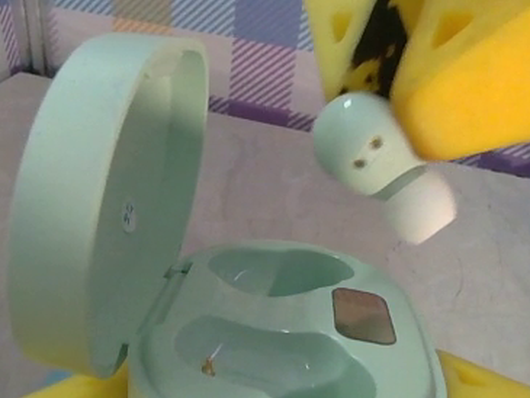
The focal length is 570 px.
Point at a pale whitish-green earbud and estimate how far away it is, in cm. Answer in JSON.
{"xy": [363, 148], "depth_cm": 8.2}
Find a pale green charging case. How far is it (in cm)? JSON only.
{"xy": [288, 385], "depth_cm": 6.9}
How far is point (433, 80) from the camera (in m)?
0.079
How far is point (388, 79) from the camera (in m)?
0.094
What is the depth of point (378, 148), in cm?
8.3
